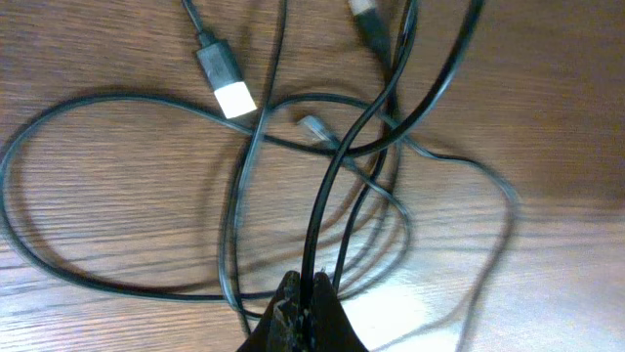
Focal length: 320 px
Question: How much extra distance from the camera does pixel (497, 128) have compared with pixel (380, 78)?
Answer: Approximately 0.026 meters.

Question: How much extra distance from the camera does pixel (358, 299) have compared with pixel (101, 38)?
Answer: Approximately 0.061 meters.

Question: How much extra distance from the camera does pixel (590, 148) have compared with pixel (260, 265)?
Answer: Approximately 0.046 meters.

